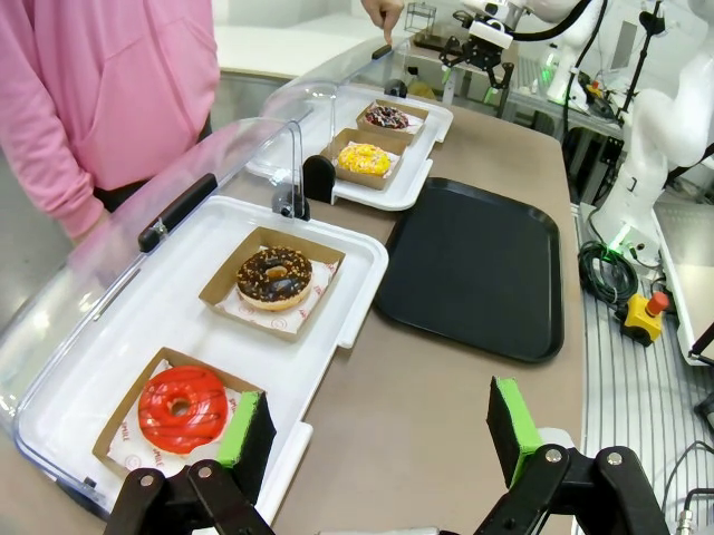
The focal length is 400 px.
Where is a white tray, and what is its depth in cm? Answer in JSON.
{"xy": [70, 401], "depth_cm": 36.1}
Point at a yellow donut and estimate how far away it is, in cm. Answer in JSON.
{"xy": [363, 158], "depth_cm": 68.5}
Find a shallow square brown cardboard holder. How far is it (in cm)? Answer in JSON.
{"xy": [214, 292], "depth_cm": 46.5}
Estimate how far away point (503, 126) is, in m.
0.95
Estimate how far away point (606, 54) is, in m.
2.07
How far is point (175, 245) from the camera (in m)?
0.55
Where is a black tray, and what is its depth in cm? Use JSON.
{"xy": [472, 278], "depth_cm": 55.8}
